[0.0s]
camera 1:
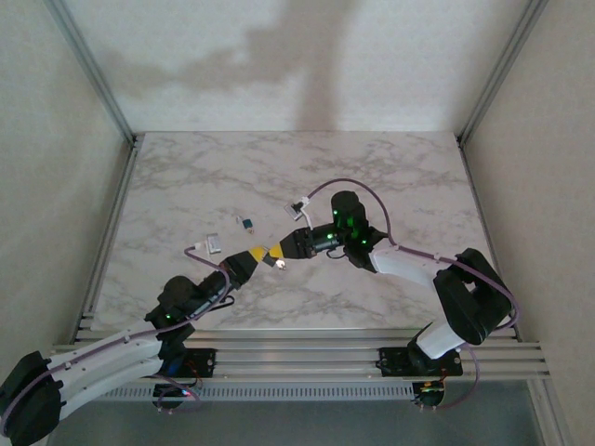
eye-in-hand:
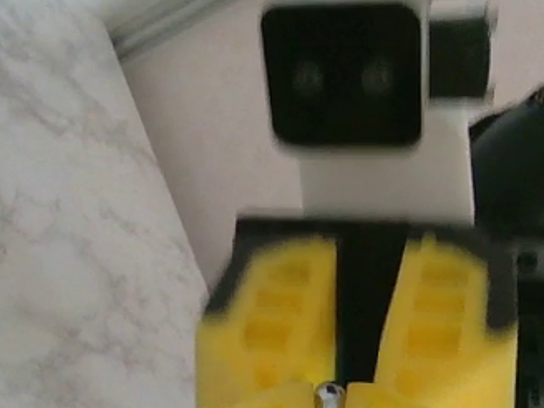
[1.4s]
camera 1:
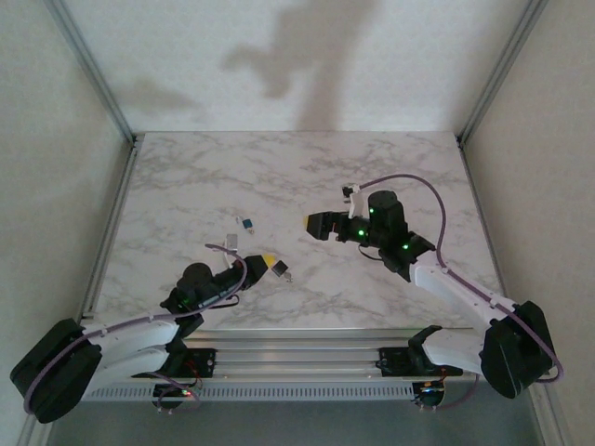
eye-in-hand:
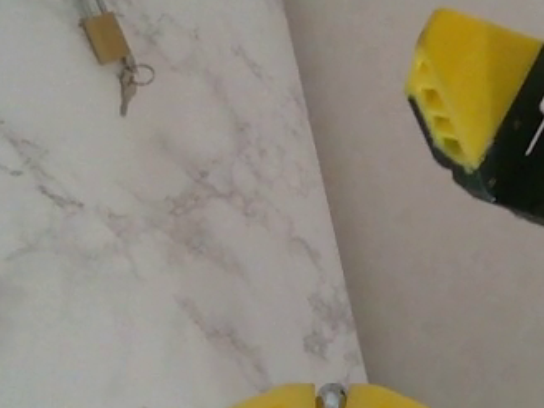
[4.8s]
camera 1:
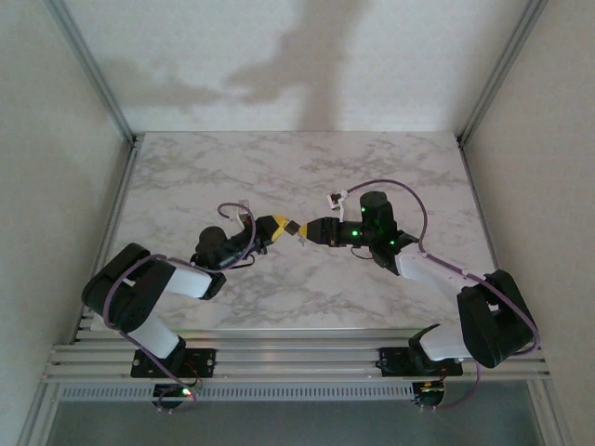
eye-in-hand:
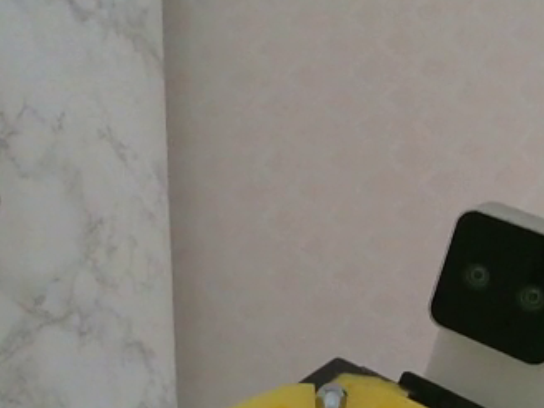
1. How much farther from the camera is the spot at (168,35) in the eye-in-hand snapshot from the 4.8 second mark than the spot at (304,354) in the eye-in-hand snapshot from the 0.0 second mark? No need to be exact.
65 cm
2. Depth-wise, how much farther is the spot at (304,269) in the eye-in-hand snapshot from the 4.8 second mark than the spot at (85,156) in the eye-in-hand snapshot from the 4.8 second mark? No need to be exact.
26 cm
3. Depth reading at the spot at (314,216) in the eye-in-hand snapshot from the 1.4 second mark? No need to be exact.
67 cm
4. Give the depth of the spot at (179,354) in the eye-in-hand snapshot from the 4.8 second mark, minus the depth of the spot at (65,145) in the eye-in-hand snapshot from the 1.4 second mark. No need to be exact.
42 cm
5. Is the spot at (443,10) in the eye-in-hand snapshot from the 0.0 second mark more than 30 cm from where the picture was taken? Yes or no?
No
